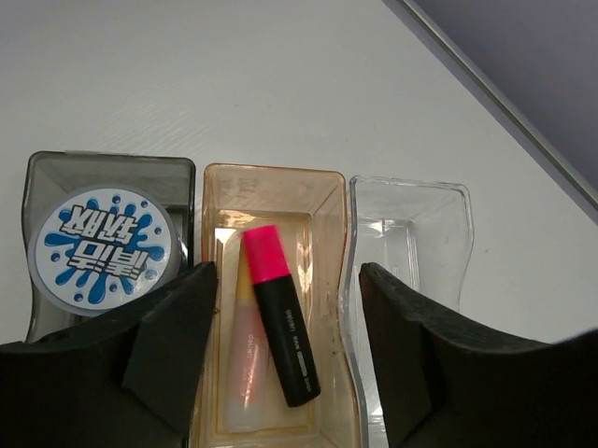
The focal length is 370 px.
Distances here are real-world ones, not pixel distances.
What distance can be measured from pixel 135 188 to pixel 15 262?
108mm

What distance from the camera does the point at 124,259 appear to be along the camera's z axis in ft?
0.55

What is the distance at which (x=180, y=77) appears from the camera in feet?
0.91

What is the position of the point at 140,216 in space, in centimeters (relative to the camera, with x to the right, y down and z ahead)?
(-7.7, -0.6, 17.3)

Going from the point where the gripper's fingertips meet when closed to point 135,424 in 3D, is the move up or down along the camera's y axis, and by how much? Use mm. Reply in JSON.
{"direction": "down", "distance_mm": 25}

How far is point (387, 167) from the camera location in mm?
297

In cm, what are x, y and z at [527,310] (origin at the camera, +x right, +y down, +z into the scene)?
(18.0, 6.5, 28.9)

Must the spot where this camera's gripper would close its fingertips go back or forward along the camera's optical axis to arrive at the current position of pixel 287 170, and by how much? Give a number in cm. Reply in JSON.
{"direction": "forward", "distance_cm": 5.5}

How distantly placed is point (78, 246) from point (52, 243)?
1.1 cm

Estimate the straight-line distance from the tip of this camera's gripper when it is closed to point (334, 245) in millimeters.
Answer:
77

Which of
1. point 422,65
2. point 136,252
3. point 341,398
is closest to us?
point 136,252

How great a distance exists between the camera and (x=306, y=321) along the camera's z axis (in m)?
0.25

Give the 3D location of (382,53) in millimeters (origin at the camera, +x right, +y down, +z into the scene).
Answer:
(73, -159, 329)

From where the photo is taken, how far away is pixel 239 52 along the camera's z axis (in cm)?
29.6

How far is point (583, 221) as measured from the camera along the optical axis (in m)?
0.33

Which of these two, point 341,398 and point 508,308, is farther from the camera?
point 508,308

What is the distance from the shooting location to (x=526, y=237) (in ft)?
1.01

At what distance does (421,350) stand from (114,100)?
27.3cm

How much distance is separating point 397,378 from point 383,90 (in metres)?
0.28

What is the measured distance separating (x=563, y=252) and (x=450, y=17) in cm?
25.4

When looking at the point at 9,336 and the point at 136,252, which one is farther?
the point at 9,336

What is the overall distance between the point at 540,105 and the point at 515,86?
0.03 m

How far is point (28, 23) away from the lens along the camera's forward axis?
264 millimetres

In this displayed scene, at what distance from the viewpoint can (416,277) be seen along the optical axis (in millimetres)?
276

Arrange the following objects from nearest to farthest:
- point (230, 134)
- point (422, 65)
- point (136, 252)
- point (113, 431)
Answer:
point (113, 431) < point (136, 252) < point (230, 134) < point (422, 65)

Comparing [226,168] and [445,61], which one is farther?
[445,61]

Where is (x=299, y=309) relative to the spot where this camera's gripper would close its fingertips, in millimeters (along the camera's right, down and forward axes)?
(5, 34, 82)
